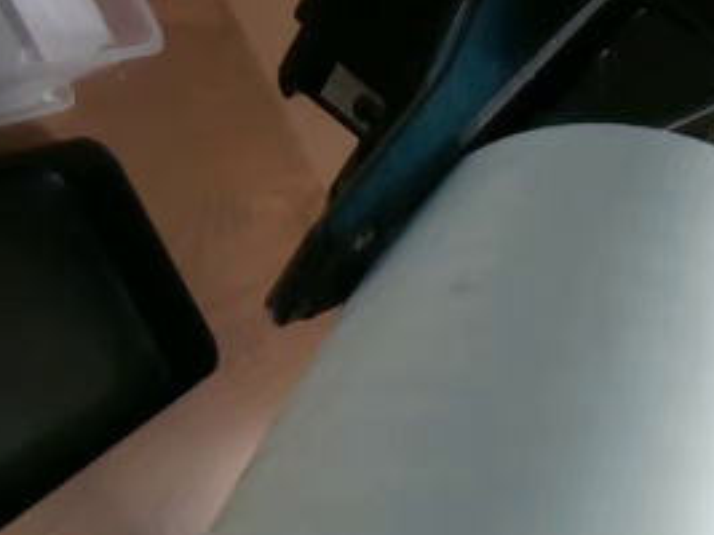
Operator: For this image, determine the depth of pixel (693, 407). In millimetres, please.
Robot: About 72 millimetres from the camera.
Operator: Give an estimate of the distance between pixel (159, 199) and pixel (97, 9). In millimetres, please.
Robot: Looks like 160 millimetres.
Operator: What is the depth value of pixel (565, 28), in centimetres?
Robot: Roughly 13.0 centimetres from the viewpoint.
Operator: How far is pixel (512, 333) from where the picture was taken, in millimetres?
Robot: Roughly 78 millimetres from the viewpoint.
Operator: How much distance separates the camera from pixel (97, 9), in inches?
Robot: About 26.7 inches from the camera.
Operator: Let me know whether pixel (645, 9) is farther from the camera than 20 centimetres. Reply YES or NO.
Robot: NO.
